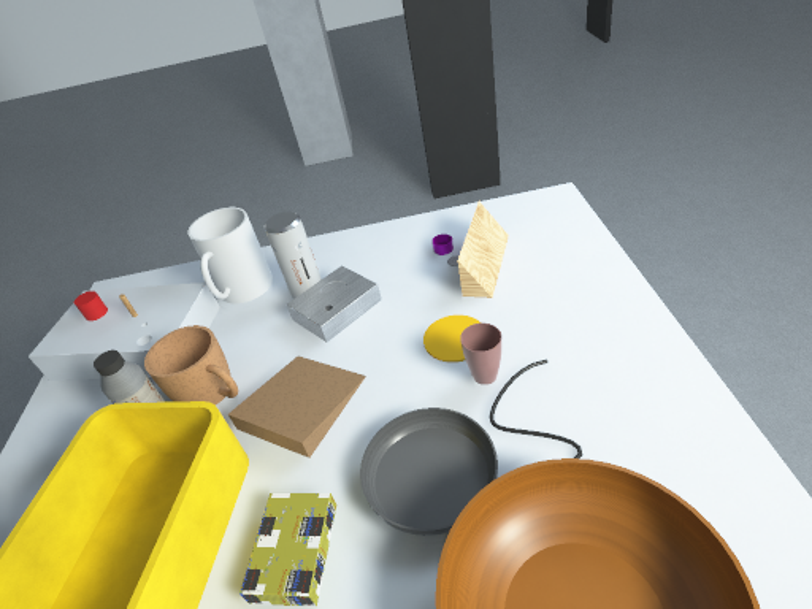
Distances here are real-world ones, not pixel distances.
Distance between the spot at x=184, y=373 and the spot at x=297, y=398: 136 millimeters
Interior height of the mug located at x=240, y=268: 118 millimeters
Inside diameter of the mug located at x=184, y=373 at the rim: 80 millimeters
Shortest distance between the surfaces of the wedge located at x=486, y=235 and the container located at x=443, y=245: 39 millimeters
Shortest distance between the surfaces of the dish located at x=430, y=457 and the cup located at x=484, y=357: 58 millimeters
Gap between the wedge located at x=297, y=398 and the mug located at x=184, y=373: 13 millimeters
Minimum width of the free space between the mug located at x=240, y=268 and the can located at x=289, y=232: 46 millimeters
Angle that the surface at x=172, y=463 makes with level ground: 0 degrees
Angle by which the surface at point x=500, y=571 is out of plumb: 63 degrees
